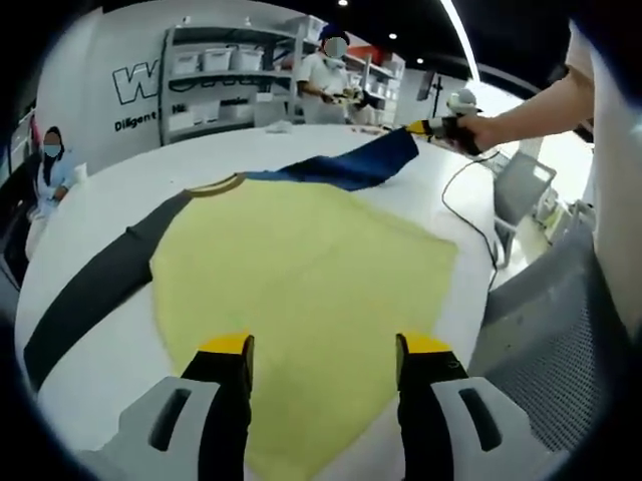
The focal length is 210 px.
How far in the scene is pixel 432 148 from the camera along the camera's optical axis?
1291mm

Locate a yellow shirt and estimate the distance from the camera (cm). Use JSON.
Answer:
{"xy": [301, 271], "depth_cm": 22.7}

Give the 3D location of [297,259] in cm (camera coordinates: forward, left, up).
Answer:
(24.2, 3.2, -2.1)

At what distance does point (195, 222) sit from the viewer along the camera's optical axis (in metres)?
0.27

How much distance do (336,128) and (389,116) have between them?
4.03 meters

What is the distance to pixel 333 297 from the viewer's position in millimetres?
204

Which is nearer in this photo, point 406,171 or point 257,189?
point 257,189

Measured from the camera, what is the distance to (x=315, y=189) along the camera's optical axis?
0.39 m

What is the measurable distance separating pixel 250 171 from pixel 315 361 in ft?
1.32

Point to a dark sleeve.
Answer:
[90,291]

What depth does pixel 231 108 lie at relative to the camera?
191.1cm

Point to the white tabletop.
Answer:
(100, 200)

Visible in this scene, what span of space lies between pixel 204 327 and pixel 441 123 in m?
0.53

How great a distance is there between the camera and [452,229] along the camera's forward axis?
348 mm

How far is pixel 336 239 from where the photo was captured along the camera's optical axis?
279 millimetres

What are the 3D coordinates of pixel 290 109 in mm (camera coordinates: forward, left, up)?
(2207, 423, 1577)

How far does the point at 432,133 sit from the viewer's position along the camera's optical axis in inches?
15.69

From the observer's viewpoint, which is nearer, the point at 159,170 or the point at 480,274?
the point at 480,274

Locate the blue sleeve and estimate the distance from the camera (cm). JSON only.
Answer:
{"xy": [351, 165], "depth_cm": 45.6}

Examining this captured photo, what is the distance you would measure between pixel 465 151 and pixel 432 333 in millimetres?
404
